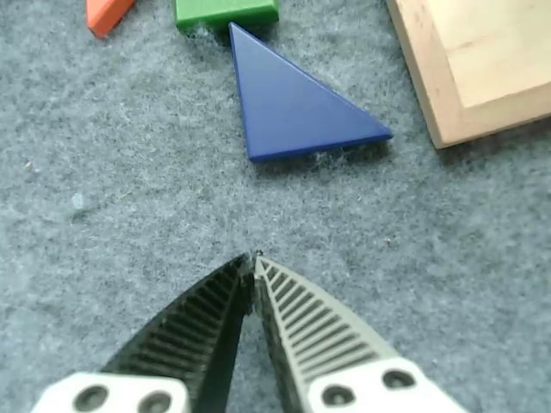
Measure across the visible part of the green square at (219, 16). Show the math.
Real size ≈ 3.5 cm
Opposite edges: (175, 16), (278, 16)
Size in pixels = 278 − 175 = 103 px
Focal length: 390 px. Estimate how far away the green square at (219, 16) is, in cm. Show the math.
Distance from the camera = focal length × real size ÷ size in pixels = 390 × 3.5 ÷ 103 = 13.3 cm
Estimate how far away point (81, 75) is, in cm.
14.4
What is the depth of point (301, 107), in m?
0.126
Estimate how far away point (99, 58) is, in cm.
14.4
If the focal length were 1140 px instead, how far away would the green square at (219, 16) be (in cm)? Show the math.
Distance from the camera = focal length × real size ÷ size in pixels = 1140 × 3.5 ÷ 103 = 38.7 cm
